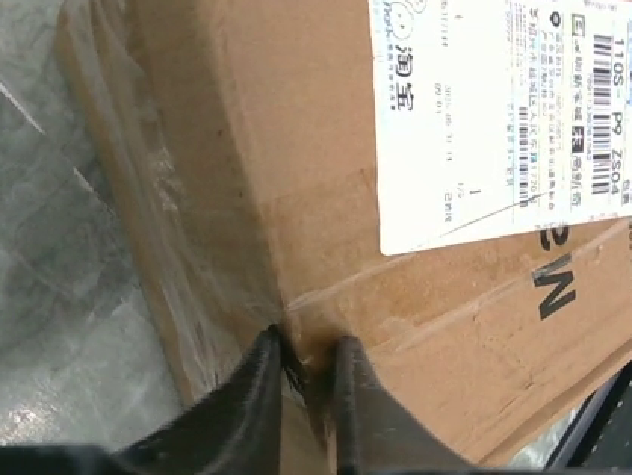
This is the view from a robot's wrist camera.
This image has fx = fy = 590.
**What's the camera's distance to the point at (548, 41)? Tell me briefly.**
Roughly 18.2 centimeters from the viewpoint.

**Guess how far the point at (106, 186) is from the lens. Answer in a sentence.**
I'd estimate 20.9 centimeters.

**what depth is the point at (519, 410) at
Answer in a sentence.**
That's 18.5 centimeters.

